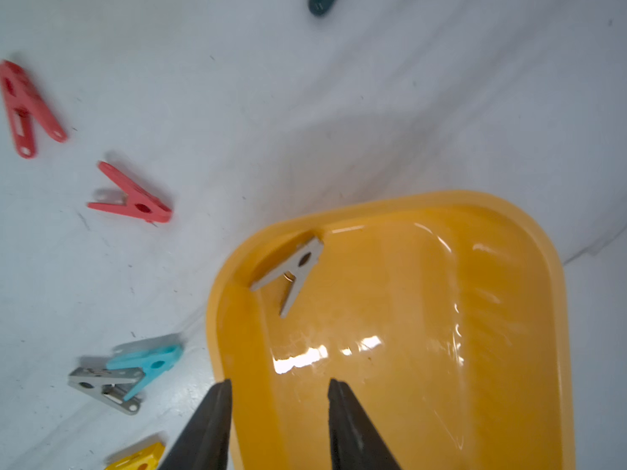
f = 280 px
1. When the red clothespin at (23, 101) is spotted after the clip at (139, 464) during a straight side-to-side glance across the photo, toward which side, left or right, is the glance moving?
left
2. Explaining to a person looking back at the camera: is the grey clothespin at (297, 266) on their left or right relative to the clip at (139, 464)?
left
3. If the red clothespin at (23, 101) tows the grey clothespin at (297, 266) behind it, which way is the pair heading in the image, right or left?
left
